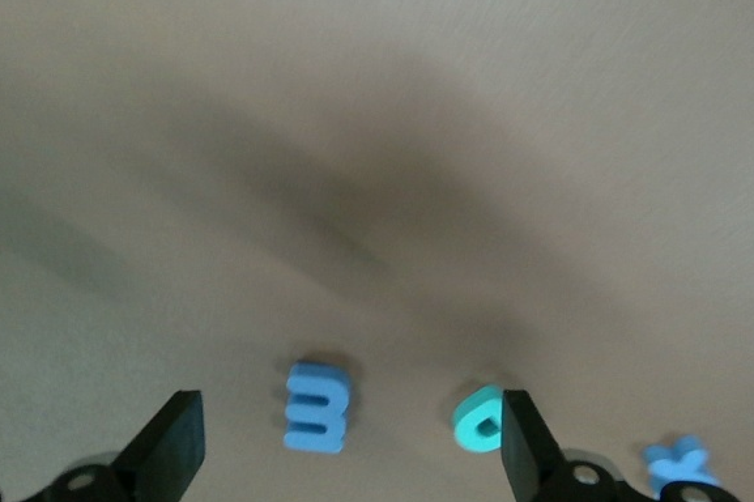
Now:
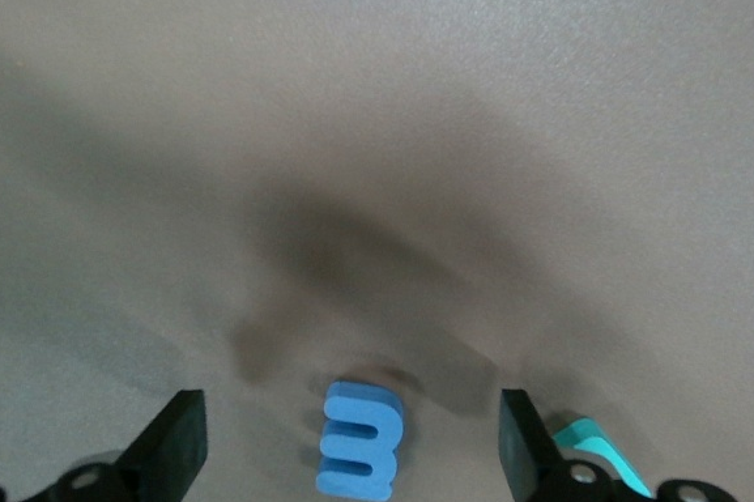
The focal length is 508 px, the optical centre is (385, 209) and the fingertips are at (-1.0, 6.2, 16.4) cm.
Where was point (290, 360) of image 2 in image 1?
[259, 347]
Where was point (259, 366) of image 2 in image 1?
[234, 353]
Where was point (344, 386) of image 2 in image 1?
[302, 367]
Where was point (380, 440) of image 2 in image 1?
[332, 407]
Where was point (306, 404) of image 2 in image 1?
[273, 381]
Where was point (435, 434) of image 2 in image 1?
[375, 400]
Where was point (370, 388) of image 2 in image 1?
[323, 368]
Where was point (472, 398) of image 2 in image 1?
[402, 373]
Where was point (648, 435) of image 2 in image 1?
[538, 396]
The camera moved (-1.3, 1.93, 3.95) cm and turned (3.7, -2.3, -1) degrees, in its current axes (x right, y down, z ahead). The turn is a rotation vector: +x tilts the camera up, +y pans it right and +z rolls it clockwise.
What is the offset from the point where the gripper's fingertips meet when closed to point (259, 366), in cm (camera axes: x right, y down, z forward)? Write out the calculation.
Same point in image 1: (234, 353)
Lens distortion: small
Corrected for the turn = (234, 353) rotated by (-3.7, 2.3, 1) degrees = (250, 385)
Shift in y = 385 − 366 = 19 px
Pixels from centre = 385 − 209 = 176 px
Depth = (focal length × move down − pixels from centre × move ahead) / shift = (508 × 1.93 − 176 × 3.95) / 19 = (980.44 − 695.2) / 19 = 285.24 / 19 = 15.0 cm
Right of the camera = (x − centre x) × depth / focal length = (259 − 385) × 15.0 / 508 = -3.7 cm
Down from the camera = (y − centre y) × depth / focal length = (366 − 209) × 15.0 / 508 = 4.6 cm
Offset = (right, down, depth) − fingertips = (-3.7, 4.6, 15.0) − (-1.0, 6.2, 16.4) = (-2.7, -1.6, -1.4) cm
If I closed now, would that point be between the fingertips? maybe
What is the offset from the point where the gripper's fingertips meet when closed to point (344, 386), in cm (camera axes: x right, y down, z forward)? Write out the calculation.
Same point in image 1: (302, 367)
Lens distortion: small
Corrected for the turn = (302, 367) rotated by (-3.7, 2.3, 1) degrees = (318, 401)
Shift in x = 318 − 344 = -26 px
Pixels from centre = 318 − 385 = -67 px
Depth = (focal length × move right − pixels from centre × move ahead) / shift = (508 × (-1.3) − (-67) × 3.95) / (-26) = (-660.4 − (-264.65)) / (-26) = -395.75 / (-26) = 15.2 cm
Right of the camera = (x − centre x) × depth / focal length = (344 − 385) × 15.2 / 508 = -1.2 cm
Down from the camera = (y − centre y) × depth / focal length = (386 − 209) × 15.2 / 508 = 5.3 cm
Offset = (right, down, depth) − fingertips = (-1.2, 5.3, 15.2) − (-1.0, 6.2, 16.4) = (-0.2, -0.9, -1.2) cm
If I closed now, would that point be between the fingertips? maybe
